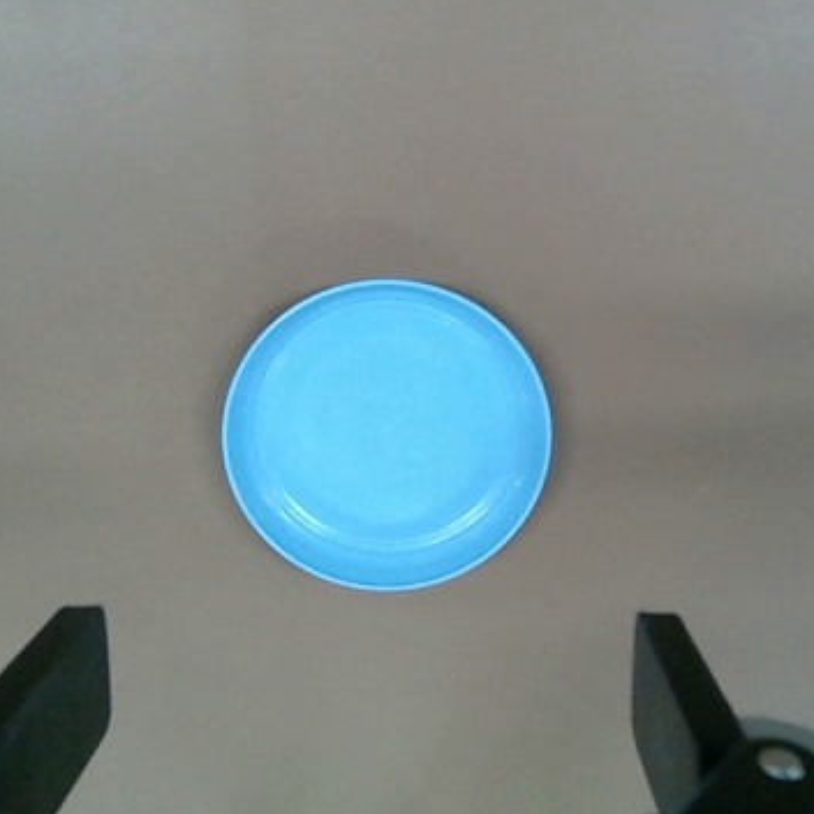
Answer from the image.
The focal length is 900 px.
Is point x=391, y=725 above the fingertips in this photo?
No
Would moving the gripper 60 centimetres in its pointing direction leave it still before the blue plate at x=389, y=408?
No
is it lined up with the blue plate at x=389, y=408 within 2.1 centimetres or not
No
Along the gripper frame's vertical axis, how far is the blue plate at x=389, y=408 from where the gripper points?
4.7 centimetres down
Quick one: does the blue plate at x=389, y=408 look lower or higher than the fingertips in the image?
Higher
